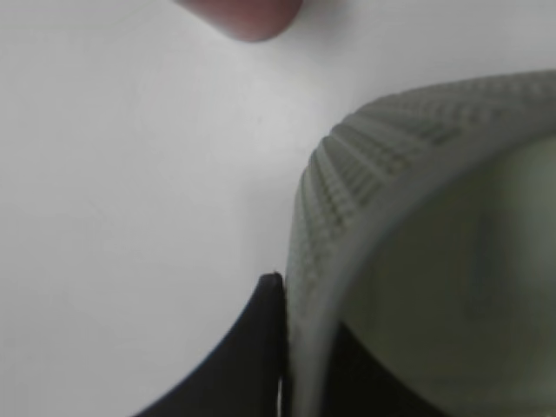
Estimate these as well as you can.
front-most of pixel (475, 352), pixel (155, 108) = Pixel (475, 352)
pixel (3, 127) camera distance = 24 centimeters
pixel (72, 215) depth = 25 centimeters
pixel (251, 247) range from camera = 25 centimeters
